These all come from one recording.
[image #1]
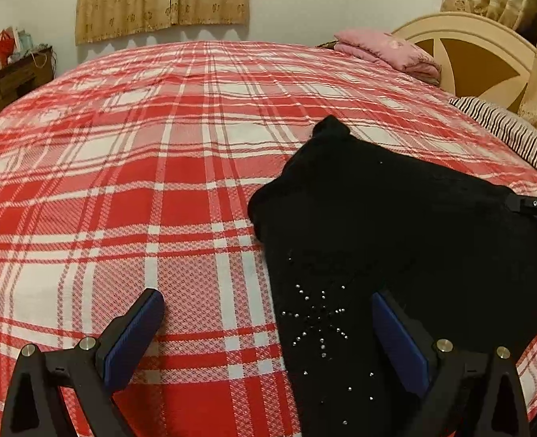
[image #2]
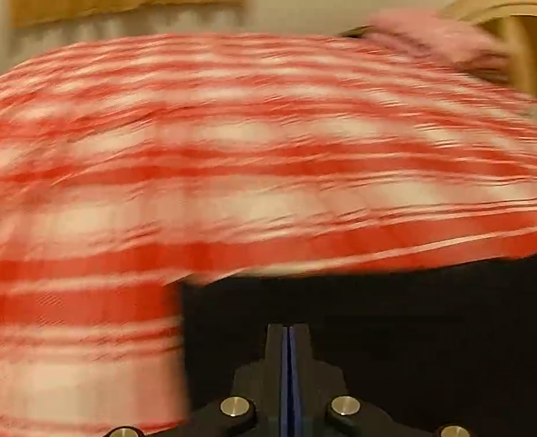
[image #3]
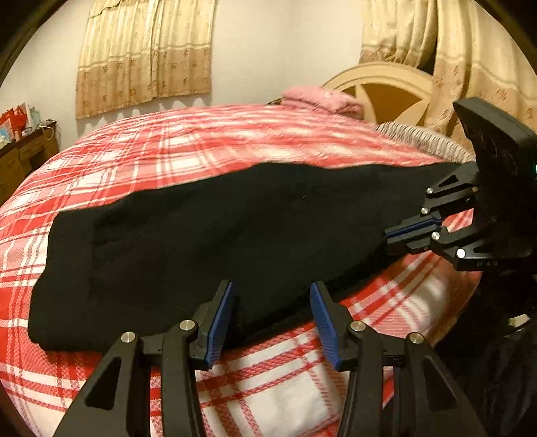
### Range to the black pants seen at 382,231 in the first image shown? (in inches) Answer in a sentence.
It's about 5.3 in away.

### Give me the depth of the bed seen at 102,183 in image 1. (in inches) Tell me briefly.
Somewhere near 6.3 in.

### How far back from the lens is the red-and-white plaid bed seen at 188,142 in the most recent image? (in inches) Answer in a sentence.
It's roughly 15.2 in from the lens.

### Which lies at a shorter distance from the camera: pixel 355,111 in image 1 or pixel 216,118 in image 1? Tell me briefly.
pixel 216,118 in image 1

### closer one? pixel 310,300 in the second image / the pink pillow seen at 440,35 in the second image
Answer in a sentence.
That would be pixel 310,300 in the second image.

